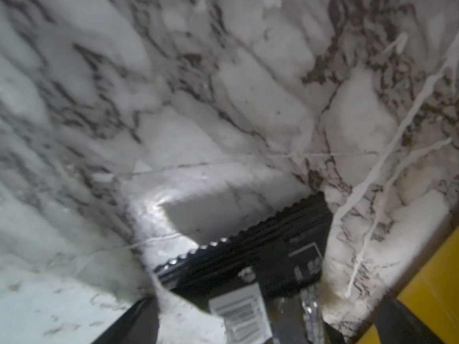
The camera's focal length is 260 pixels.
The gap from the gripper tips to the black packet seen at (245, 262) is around 3.2 centimetres.
